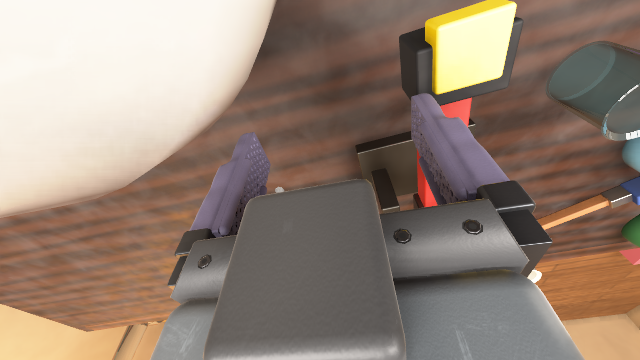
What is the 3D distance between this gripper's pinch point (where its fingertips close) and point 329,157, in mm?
160

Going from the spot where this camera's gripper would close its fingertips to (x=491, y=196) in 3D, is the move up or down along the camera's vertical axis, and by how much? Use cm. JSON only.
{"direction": "down", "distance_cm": 3.4}

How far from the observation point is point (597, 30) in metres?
0.225

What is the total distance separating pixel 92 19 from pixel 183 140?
0.173ft

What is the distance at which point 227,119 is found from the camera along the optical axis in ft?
0.901

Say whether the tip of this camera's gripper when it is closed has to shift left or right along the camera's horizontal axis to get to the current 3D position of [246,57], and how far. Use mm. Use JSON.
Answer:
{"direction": "left", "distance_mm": 36}

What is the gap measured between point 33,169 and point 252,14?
71mm

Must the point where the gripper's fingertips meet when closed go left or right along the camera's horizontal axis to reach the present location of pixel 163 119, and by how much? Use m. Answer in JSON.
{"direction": "left", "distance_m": 0.053}

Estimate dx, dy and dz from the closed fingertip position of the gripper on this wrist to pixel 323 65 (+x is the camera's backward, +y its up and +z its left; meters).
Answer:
(-0.083, 0.082, 0.005)

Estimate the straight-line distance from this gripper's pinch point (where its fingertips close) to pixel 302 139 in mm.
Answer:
144

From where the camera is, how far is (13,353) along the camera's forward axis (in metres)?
1.483

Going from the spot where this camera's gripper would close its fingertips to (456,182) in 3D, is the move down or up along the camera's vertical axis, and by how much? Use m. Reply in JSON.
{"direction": "down", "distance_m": 0.030}

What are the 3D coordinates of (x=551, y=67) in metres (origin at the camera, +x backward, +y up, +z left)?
(-0.247, 0.113, -0.233)

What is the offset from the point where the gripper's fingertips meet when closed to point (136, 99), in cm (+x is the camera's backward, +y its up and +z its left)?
(9.6, -1.0, 5.3)

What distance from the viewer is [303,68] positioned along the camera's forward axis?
240mm

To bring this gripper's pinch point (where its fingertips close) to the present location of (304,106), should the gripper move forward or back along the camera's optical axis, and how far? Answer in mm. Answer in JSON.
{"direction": "forward", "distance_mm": 112}

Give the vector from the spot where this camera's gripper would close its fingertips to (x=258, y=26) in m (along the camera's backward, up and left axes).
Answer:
(0.067, 0.026, 0.030)

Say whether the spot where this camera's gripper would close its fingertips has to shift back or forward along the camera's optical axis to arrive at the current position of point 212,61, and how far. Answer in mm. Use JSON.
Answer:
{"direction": "back", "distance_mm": 86}

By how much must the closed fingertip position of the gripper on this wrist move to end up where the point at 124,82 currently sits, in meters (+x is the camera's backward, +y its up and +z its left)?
(0.101, -0.008, 0.052)

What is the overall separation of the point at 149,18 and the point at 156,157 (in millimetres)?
48
